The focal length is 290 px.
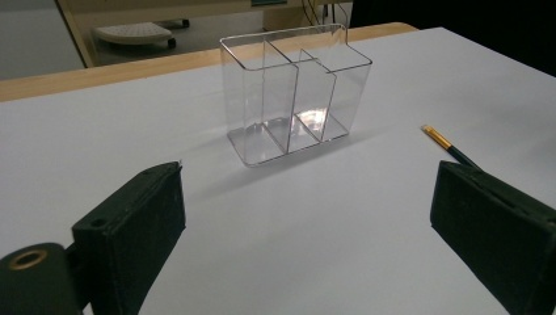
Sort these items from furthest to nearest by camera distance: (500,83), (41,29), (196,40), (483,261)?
(196,40), (41,29), (500,83), (483,261)

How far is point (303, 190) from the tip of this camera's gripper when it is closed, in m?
0.15

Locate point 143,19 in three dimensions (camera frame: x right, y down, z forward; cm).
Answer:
(-58.9, -60.6, 123.6)

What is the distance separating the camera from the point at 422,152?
0.31 meters

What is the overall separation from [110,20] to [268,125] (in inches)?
50.48

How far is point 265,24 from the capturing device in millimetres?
2039

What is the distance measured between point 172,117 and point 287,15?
5.482 feet

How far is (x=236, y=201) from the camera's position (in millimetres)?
244

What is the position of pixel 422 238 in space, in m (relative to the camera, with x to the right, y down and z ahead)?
(0.117, 0.065, 0.230)

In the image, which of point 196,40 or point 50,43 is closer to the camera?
point 50,43

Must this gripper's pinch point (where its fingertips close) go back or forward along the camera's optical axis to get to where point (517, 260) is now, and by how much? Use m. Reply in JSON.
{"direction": "back", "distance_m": 0.048}

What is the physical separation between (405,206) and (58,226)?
0.28 m

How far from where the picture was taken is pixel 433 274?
0.682 feet

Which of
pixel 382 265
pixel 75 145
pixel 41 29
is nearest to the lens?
pixel 382 265

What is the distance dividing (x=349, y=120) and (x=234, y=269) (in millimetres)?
188

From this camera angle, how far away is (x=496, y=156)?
0.31m

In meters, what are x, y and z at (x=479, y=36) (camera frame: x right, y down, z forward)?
(0.865, -0.523, 1.215)

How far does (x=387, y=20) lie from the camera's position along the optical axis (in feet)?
4.71

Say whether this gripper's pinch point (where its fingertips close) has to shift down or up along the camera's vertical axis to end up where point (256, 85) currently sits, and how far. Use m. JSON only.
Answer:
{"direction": "up", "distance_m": 0.061}

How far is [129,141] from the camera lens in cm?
28.9

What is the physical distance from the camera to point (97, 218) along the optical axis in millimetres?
61

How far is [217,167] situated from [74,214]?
0.392 ft

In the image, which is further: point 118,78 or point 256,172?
point 118,78

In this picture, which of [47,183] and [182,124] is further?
[182,124]

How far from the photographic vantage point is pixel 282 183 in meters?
0.26

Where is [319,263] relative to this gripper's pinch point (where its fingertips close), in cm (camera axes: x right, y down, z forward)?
(2.1, 7.0, 9.6)

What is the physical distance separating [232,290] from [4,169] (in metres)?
0.23
